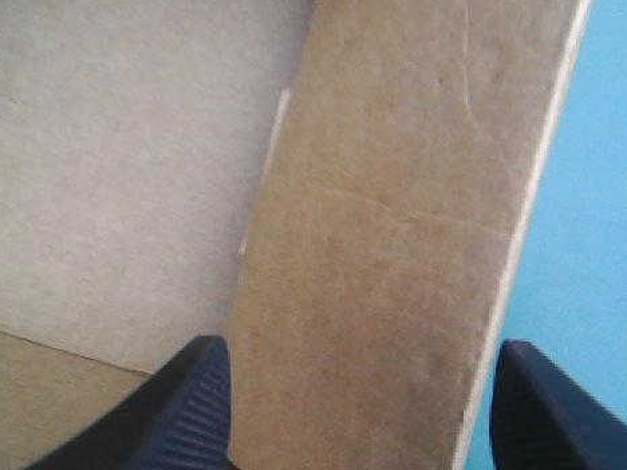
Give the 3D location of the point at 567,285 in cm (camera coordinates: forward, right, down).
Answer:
(25.3, 9.9, 2.0)

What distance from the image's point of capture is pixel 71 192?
26.3cm

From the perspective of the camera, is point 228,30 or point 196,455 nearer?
point 196,455

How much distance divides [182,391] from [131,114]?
0.603 feet

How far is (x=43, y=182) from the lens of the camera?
264 millimetres

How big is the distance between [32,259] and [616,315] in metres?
0.226

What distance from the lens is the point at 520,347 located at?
114mm

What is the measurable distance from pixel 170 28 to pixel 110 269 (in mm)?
96

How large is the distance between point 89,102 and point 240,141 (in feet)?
0.201

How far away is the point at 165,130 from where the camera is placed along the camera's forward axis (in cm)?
25.8

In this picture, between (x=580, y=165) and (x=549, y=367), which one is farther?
(x=580, y=165)

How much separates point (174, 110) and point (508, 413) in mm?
188

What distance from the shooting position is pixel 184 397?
0.097 m

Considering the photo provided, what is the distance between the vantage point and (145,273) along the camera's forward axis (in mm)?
258

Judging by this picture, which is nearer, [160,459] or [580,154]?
[160,459]

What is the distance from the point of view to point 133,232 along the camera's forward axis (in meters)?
0.259

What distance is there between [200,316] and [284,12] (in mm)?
121

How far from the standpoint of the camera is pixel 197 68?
257 millimetres

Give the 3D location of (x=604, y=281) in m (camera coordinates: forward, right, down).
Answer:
(0.251, 0.113, 0.018)

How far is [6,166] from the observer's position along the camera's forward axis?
10.49 inches

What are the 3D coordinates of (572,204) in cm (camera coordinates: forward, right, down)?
(25.2, 10.1, -1.2)
